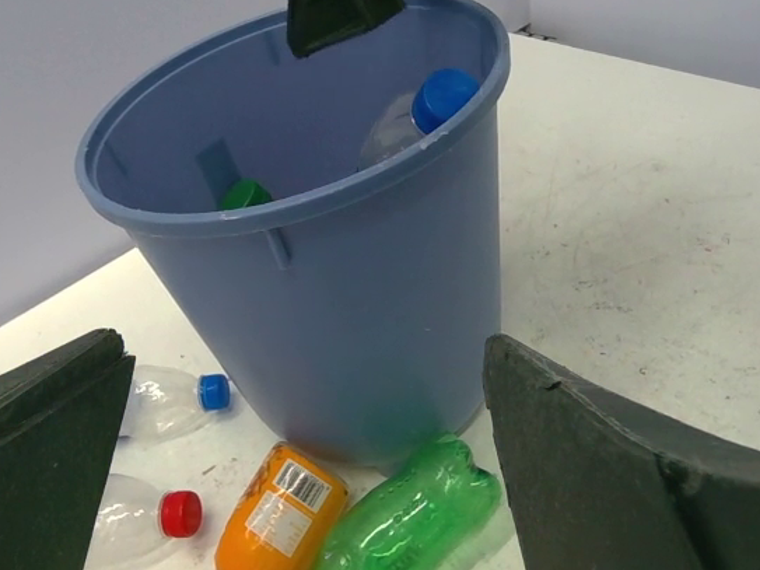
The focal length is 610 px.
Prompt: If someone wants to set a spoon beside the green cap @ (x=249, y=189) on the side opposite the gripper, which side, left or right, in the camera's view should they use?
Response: left

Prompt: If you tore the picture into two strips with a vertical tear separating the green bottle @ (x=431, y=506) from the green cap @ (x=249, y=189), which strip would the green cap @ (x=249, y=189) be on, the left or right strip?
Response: left

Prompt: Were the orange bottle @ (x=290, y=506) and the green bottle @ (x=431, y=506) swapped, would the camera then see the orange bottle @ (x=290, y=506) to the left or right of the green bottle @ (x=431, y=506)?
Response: right

